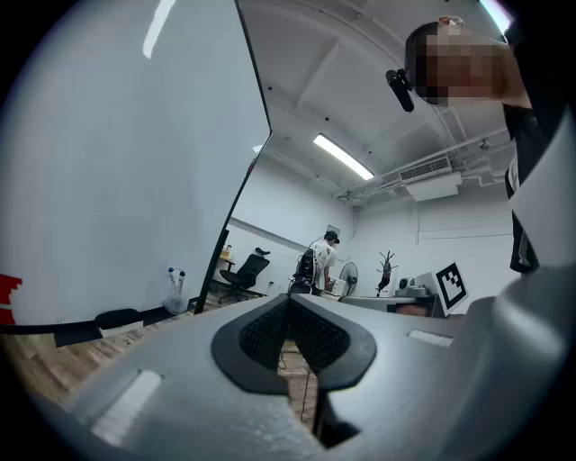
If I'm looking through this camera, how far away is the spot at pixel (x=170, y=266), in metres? about 0.324 m
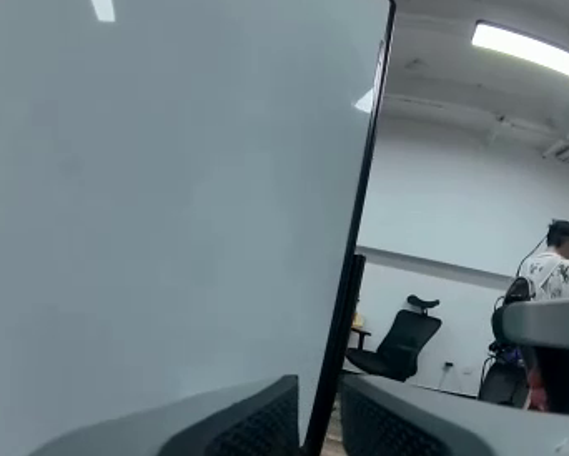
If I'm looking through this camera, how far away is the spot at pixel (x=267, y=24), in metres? about 0.234 m
